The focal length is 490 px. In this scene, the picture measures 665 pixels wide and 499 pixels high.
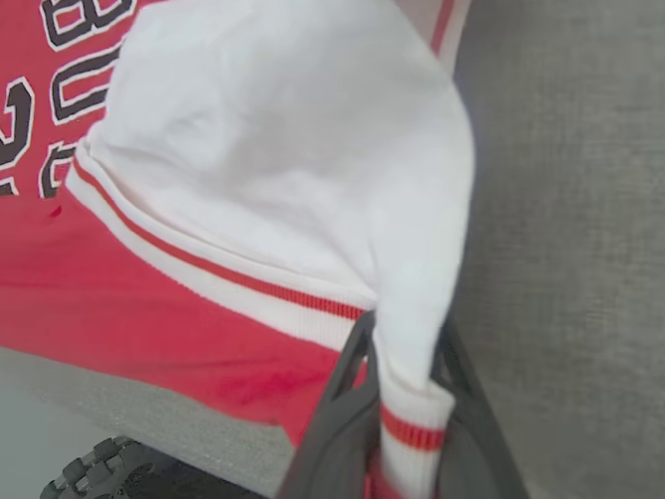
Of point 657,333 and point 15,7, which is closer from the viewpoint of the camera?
point 657,333

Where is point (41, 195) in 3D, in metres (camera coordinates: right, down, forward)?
(-0.105, -0.020, 0.191)

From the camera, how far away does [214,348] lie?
13.2cm

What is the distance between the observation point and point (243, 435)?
148 millimetres

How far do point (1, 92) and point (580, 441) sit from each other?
25.1cm

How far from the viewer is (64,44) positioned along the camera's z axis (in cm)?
19.4

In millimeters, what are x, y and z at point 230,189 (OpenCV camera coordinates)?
(-24, -14, 119)

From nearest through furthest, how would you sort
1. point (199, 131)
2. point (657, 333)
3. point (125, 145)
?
point (657, 333) → point (199, 131) → point (125, 145)

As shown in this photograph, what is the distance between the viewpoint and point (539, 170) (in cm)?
9.7

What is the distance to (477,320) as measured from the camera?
0.10m

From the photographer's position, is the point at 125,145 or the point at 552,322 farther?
the point at 125,145

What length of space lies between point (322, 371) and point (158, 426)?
80mm

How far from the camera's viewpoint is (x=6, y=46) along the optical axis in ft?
0.73

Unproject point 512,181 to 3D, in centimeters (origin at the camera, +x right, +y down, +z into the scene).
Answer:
(3.8, -1.4, 10.0)

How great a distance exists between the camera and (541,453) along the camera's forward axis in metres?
0.10

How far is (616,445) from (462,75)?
0.08 meters

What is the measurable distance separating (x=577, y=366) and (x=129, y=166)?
12.3 centimetres

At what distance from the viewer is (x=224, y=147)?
110mm

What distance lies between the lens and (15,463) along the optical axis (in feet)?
3.06

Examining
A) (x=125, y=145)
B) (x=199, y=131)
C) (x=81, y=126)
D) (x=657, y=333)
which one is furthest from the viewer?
(x=81, y=126)

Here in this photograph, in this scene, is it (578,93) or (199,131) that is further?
(199,131)

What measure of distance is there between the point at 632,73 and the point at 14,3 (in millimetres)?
245

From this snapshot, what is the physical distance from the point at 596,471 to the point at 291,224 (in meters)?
0.08
